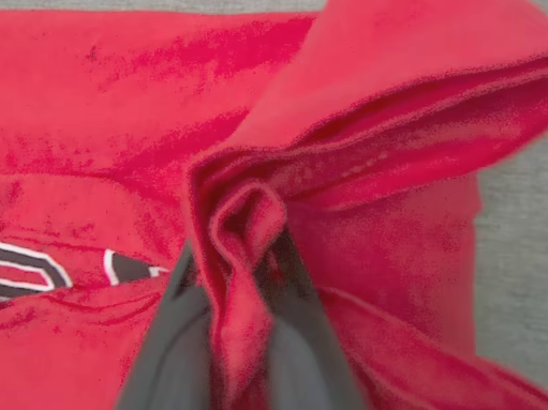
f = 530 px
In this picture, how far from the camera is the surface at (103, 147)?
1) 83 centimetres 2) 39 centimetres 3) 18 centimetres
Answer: 3
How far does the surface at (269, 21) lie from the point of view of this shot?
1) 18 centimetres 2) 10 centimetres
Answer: 1
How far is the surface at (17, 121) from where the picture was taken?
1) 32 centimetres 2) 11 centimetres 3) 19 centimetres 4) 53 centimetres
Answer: 3
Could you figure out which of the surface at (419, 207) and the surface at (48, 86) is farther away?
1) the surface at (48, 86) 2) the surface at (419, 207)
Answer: 1
